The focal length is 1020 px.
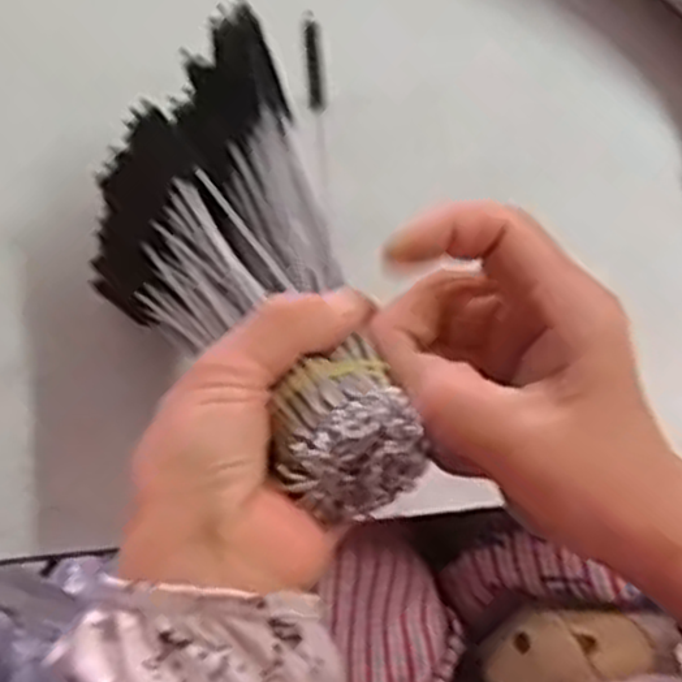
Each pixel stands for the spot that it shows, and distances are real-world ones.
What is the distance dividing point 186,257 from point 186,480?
0.114m

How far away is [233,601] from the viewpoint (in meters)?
0.277

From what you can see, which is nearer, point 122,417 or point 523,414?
point 523,414

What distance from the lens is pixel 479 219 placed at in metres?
0.315

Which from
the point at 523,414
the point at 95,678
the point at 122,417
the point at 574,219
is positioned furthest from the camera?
the point at 574,219

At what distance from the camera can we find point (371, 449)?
297 millimetres

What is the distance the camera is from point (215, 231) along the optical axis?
37.1 cm

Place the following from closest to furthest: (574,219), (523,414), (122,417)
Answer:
(523,414)
(122,417)
(574,219)

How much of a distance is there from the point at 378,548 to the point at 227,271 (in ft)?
0.628

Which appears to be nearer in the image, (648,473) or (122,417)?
(648,473)

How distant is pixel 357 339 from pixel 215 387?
0.174ft

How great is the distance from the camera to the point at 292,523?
299mm

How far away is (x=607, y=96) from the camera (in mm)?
501

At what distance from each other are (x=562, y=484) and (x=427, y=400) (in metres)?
0.046

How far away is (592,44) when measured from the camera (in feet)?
1.678

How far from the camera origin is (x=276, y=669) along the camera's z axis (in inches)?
11.03

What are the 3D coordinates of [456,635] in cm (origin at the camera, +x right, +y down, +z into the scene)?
(5.5, 14.2, 49.4)

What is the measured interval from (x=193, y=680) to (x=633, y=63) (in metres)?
0.370

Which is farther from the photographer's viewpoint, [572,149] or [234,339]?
[572,149]

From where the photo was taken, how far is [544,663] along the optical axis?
44.4 cm

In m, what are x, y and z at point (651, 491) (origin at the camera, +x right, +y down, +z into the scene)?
(0.096, 0.047, 0.322)

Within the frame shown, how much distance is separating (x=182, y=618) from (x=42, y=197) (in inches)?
10.37

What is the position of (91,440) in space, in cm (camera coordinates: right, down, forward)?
(-10.8, 4.3, 43.3)
